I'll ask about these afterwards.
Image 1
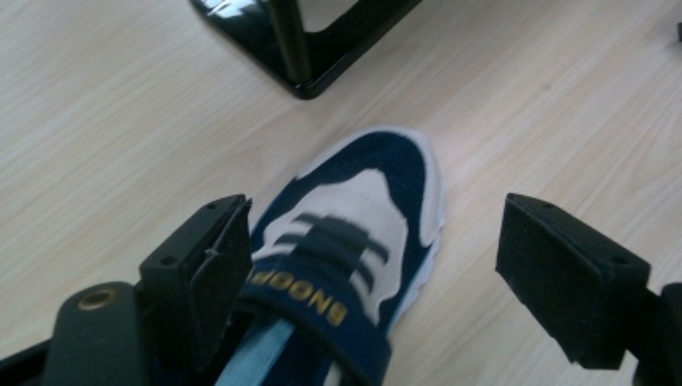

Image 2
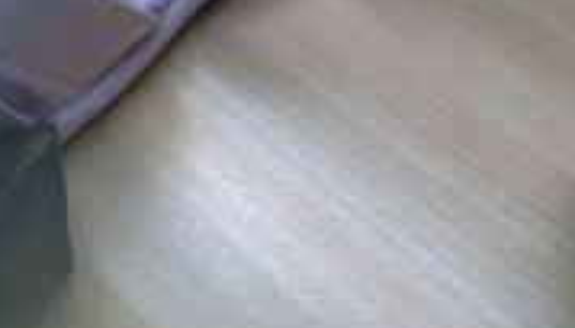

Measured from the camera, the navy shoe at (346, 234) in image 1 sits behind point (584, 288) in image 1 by 11.2 centimeters.
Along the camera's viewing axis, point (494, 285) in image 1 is 19.6 centimeters out.
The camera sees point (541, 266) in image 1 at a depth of 7.6 centimeters.
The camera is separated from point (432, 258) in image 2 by 10.4 centimeters.
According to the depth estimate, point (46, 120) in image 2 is 10.6 centimeters from the camera.
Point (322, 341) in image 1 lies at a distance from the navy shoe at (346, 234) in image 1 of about 5.8 centimeters.
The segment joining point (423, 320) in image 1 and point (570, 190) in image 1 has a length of 11.9 centimeters.
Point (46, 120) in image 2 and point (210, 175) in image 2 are 2.6 centimeters apart.
